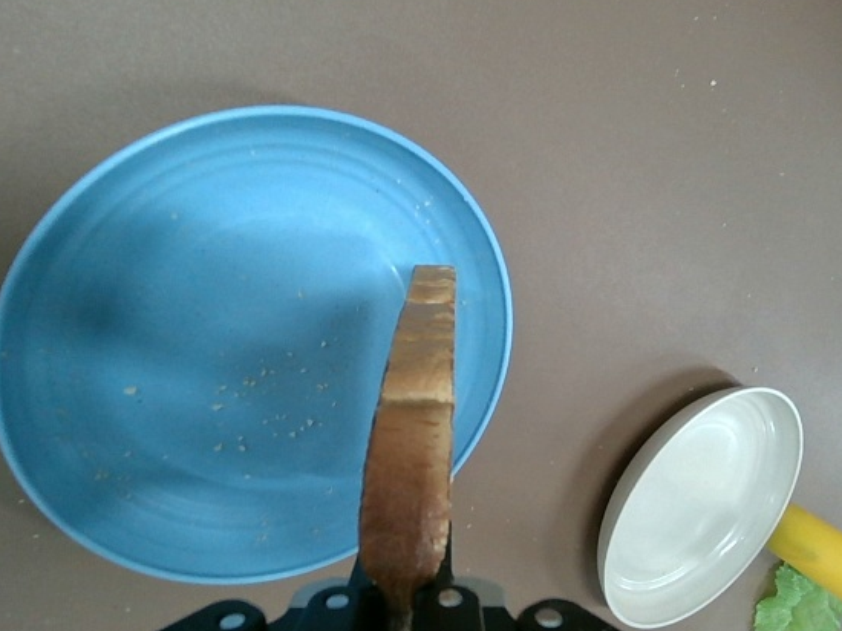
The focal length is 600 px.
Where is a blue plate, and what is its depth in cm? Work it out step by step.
Pixel: (196, 316)
Edge pixels: (40, 506), (454, 176)
Span in the image = √((454 − 40)² + (506 − 176)²) = 529 px
Real span ≈ 19.0 cm
Depth = focal length × real span / span in the image = 600 × 19.0 / 529 = 21.6 cm
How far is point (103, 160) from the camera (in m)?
0.202
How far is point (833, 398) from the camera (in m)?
0.515
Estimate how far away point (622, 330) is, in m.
0.356
